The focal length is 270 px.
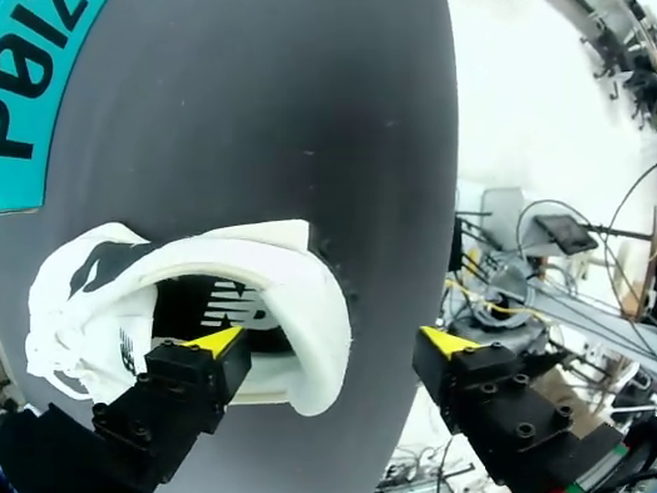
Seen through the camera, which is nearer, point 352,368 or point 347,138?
point 347,138

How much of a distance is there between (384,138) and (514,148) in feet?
4.064

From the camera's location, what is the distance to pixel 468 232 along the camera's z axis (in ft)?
2.891

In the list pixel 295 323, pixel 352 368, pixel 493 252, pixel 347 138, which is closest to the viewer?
pixel 295 323

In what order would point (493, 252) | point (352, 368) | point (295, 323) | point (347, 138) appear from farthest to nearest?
point (493, 252) → point (352, 368) → point (347, 138) → point (295, 323)

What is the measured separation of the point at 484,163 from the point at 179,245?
1.205 meters

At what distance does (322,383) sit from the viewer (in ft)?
0.340

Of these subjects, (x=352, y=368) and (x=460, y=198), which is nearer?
(x=352, y=368)

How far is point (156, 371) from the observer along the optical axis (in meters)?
0.064

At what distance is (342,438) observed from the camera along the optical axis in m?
0.224

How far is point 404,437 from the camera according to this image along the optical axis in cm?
119.2

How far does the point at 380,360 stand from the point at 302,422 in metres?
0.099

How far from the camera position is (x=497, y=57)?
0.900m

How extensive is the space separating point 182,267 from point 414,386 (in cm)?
22.9

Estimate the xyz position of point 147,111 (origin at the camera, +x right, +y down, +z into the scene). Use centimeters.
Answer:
(-14.7, -10.6, 15.5)

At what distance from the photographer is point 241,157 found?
0.172 metres

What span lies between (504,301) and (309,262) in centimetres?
102.0

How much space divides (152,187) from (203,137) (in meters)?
0.056

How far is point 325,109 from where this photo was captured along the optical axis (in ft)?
0.570

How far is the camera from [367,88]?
6.87 inches

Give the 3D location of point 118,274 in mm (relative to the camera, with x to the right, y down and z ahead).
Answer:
(-99, 14, 95)

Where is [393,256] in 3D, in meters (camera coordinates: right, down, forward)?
(0.049, 0.008, 0.197)

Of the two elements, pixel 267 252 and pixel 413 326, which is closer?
pixel 267 252
